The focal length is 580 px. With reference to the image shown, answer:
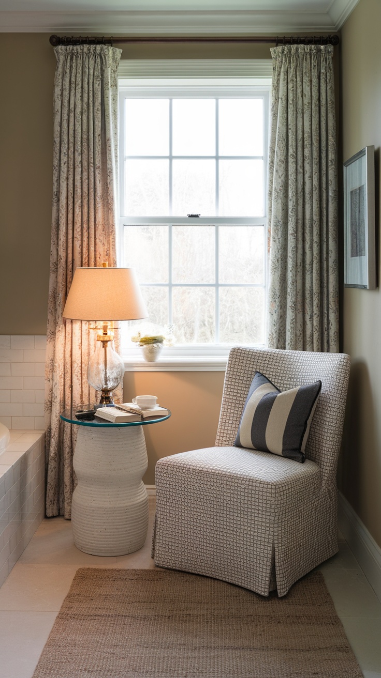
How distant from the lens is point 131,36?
317 cm

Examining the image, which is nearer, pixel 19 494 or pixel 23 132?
pixel 19 494

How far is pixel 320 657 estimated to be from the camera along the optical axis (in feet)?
6.39

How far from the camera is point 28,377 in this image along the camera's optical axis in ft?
10.7

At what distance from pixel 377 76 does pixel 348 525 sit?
213 cm

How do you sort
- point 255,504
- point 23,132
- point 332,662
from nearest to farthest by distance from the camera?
point 332,662, point 255,504, point 23,132

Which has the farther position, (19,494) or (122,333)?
(122,333)

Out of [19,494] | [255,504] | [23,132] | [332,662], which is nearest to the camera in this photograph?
[332,662]

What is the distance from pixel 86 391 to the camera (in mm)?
3150

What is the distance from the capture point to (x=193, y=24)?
314 cm

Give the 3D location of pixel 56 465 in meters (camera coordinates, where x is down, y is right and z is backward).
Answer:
(0.70, -0.74, -3.18)

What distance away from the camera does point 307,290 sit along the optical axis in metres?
3.11

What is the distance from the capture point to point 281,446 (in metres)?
2.56

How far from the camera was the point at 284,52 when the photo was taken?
10.1 feet

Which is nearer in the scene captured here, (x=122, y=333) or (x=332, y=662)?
(x=332, y=662)

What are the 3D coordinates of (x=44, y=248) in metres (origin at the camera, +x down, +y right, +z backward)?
(-0.51, -0.82, -3.24)

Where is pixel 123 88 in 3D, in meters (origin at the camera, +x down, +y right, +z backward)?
(-1.46, -0.39, -3.35)

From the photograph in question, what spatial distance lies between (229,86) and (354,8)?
783mm

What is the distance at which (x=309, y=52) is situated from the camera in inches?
122

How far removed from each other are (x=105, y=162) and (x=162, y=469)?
1.70 metres

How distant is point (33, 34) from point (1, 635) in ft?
9.69

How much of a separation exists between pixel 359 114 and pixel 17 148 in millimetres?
1828

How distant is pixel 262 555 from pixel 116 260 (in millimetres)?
1708
